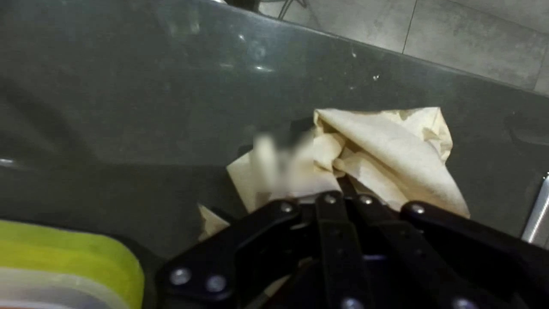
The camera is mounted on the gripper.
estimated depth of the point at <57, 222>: 0.166 metres.
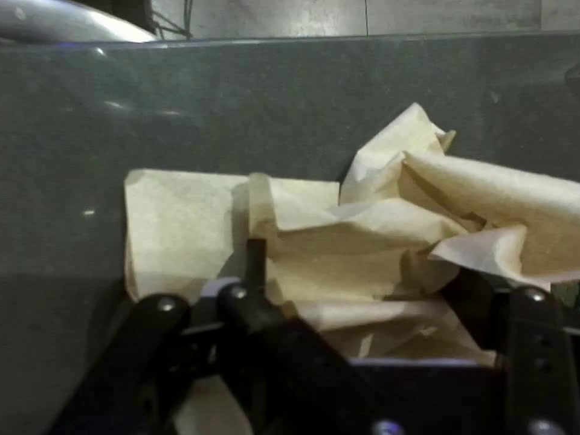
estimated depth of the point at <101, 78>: 0.144 metres.
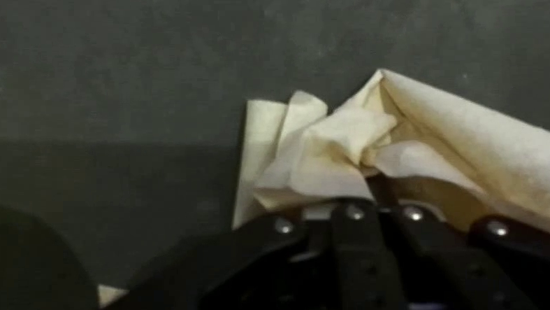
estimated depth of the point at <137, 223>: 0.169 metres.
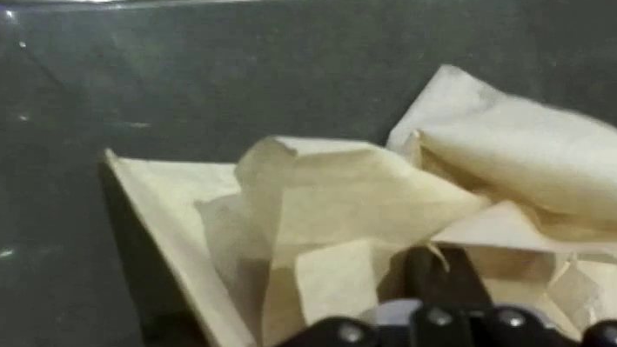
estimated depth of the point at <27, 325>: 0.175 metres.
